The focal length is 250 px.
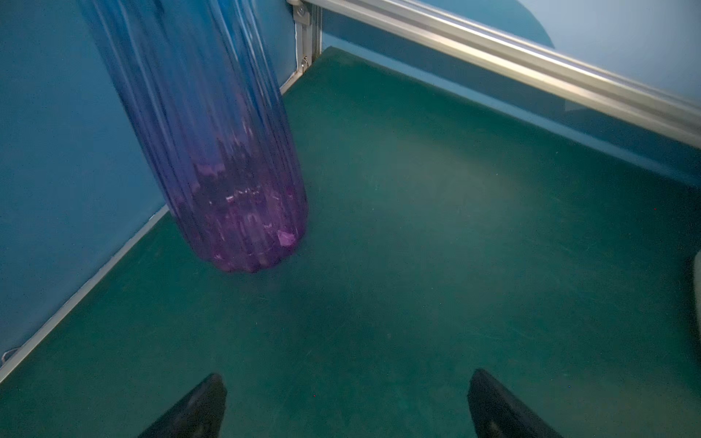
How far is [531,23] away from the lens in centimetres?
29.6

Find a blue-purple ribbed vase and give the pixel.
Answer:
[212, 152]

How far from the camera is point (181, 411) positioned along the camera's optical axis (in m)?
0.072

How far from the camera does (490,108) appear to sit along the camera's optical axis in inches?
14.73

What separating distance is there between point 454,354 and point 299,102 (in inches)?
12.86

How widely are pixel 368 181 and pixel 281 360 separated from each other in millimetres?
189

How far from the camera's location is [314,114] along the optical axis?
323 mm

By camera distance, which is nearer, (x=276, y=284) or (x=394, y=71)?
(x=276, y=284)

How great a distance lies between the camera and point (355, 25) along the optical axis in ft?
1.192

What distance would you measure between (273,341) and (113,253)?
0.559ft

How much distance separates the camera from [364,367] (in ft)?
0.628

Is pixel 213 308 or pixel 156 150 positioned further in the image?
pixel 213 308

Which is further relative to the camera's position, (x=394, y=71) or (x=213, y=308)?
(x=394, y=71)

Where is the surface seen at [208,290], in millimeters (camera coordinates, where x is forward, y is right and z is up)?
(204, -114, -42)

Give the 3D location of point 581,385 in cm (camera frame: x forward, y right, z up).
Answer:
(20.5, 19.8, -11.6)

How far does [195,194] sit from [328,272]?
122mm

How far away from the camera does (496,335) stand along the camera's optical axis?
0.705 feet

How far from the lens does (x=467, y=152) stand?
0.323m
